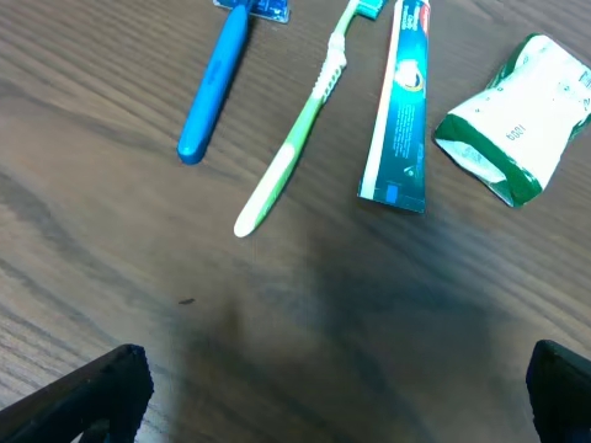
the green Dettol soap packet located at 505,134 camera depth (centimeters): 18
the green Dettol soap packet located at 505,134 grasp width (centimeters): 5
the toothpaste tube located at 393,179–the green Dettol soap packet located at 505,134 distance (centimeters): 5
